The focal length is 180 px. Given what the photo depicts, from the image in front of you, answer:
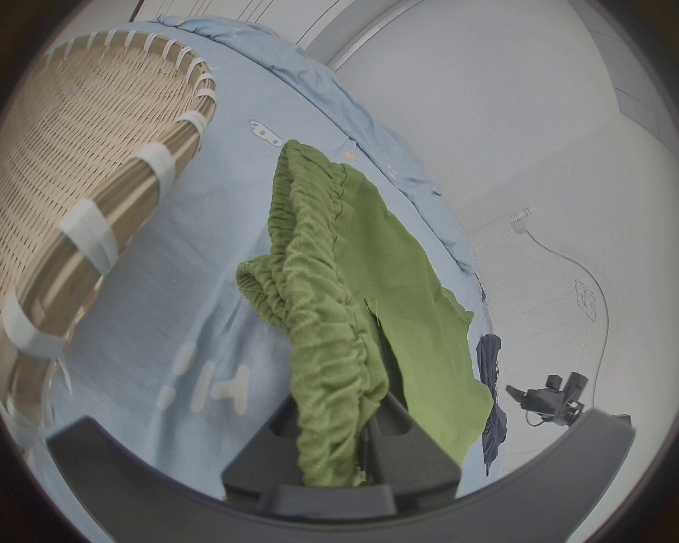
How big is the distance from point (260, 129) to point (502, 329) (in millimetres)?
1199

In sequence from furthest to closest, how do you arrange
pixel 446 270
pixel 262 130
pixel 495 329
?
pixel 495 329 > pixel 446 270 > pixel 262 130

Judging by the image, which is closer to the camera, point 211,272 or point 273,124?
point 211,272

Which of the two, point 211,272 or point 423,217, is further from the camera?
point 423,217

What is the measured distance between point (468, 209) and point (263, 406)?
6.173ft

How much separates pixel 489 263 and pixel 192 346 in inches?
53.90

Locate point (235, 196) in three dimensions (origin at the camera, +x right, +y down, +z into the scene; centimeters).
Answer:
(-7.9, -5.7, 12.2)

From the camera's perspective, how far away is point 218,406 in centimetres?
6.7

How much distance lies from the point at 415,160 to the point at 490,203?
3.801 ft

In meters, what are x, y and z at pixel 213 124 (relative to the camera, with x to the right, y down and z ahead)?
(-0.125, -0.147, 0.128)

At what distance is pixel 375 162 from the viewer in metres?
0.423

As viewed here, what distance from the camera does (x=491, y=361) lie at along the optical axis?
45.9 cm

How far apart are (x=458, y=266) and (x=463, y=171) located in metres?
1.123

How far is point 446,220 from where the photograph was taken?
1.934 ft

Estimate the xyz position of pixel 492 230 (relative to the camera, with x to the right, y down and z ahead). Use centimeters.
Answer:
(108.2, -29.0, 104.3)

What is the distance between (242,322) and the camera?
0.311 feet

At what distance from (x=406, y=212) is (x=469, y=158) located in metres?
1.391

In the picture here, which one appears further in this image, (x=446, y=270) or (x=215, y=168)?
(x=446, y=270)

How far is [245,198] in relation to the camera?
5.01 inches

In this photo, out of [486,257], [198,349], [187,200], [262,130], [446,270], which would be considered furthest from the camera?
[486,257]

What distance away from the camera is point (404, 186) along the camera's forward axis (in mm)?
474

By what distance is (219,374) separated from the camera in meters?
0.074

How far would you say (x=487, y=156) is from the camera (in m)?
1.085
